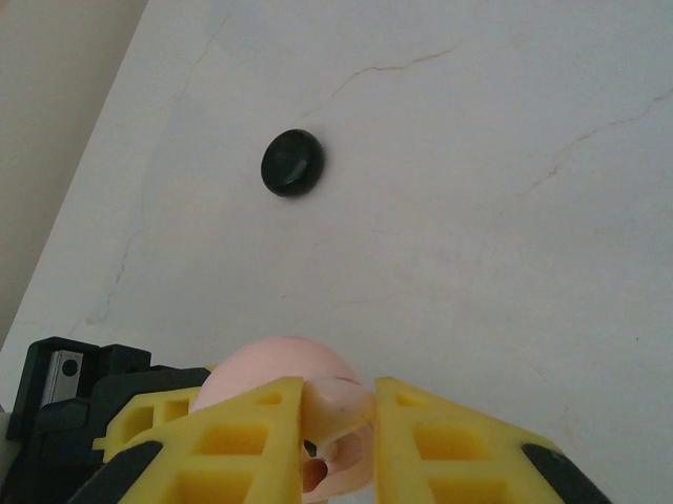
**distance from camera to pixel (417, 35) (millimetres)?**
Somewhere near 275 millimetres.

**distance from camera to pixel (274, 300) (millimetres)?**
Somewhere near 281 millimetres.

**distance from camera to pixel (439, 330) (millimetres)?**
Somewhere near 214 millimetres.

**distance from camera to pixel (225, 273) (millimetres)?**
Somewhere near 316 millimetres.

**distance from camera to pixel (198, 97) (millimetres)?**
Somewhere near 409 millimetres.

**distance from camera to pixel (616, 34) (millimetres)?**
Somewhere near 204 millimetres.

